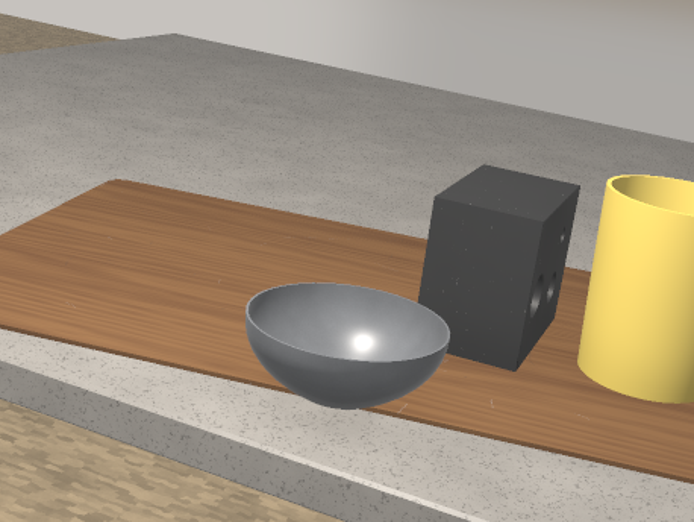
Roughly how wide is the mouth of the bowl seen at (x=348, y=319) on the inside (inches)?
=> 4.5
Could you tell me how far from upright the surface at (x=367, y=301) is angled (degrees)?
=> 9
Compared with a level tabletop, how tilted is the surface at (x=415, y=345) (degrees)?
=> 57
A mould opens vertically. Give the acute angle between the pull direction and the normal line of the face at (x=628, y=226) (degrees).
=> 89
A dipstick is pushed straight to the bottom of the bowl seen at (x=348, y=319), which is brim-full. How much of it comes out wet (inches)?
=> 1.7
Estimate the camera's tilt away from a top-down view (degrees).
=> 72
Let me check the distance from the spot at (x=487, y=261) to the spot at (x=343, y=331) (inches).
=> 3.9
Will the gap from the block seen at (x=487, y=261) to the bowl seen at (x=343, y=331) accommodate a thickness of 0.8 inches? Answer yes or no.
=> yes
